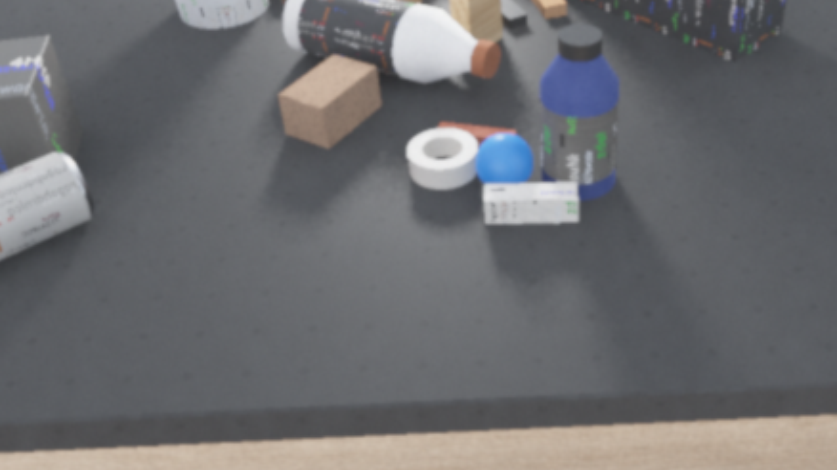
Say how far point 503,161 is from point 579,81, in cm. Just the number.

8

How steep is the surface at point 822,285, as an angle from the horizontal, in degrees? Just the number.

0

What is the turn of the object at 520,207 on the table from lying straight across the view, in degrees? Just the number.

4

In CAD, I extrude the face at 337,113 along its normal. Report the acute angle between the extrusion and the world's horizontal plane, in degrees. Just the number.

1

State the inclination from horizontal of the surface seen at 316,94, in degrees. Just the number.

1

